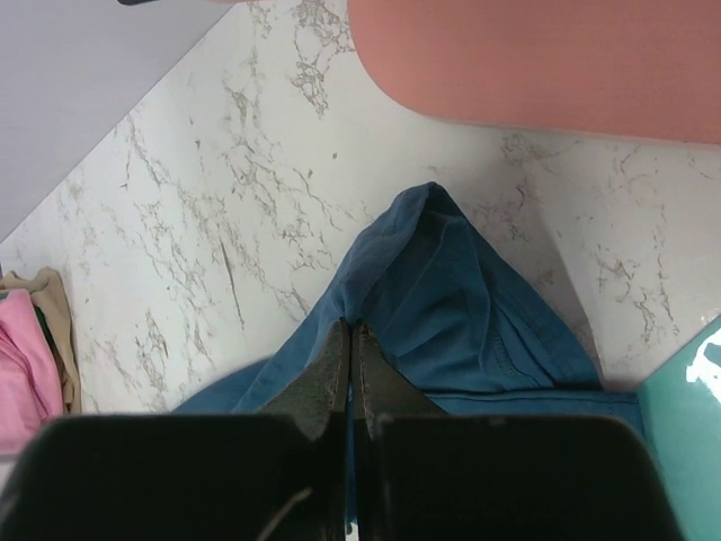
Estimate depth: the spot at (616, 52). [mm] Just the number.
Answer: 205
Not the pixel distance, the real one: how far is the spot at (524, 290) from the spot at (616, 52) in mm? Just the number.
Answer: 126
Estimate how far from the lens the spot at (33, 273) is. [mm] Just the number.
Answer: 684
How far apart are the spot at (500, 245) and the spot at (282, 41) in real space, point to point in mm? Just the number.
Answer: 244
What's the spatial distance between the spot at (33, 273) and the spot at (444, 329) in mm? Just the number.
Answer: 701
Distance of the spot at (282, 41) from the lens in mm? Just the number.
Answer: 356
